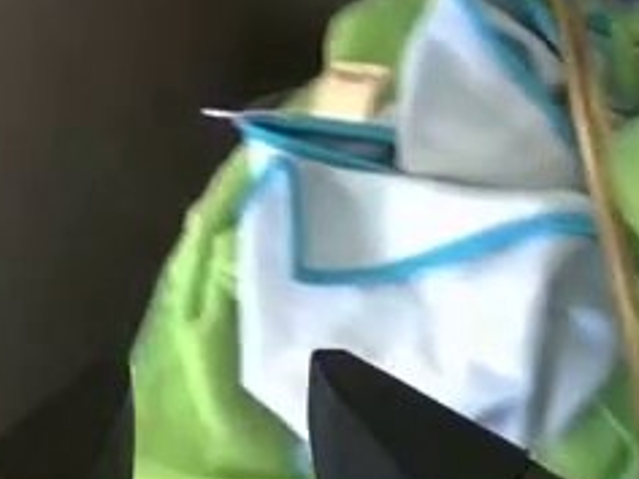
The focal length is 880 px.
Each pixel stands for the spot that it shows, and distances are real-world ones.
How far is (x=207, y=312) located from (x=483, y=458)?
1.027ft

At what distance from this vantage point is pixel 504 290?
12.84 inches

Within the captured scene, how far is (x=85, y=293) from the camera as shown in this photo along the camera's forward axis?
423mm

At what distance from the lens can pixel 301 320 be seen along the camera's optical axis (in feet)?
1.197

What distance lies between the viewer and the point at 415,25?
0.390 meters

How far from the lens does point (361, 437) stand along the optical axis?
8.7 centimetres

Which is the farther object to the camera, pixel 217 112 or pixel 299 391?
pixel 217 112

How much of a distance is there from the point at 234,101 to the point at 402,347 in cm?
15.3

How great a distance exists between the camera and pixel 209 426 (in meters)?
0.382

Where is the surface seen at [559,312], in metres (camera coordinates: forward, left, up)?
(0.326, -0.080, -0.025)

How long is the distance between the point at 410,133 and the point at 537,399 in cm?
11.2

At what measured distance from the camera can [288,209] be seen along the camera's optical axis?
1.209 feet

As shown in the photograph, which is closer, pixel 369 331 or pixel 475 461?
pixel 475 461

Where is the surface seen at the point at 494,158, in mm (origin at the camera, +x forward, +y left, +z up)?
(349, -63, 31)

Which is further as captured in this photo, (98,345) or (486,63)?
(98,345)

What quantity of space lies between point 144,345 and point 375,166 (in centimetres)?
13.7

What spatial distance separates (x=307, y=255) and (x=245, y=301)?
35 millimetres

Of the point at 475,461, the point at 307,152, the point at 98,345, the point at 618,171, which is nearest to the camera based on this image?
the point at 475,461

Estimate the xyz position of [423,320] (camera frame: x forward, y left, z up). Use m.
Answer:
(0.344, -0.037, -0.031)

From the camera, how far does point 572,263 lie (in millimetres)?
319

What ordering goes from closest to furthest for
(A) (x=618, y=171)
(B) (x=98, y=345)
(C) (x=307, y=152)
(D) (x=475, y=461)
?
1. (D) (x=475, y=461)
2. (A) (x=618, y=171)
3. (C) (x=307, y=152)
4. (B) (x=98, y=345)

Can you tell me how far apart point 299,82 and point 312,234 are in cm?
9.3

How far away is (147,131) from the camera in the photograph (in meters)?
0.432
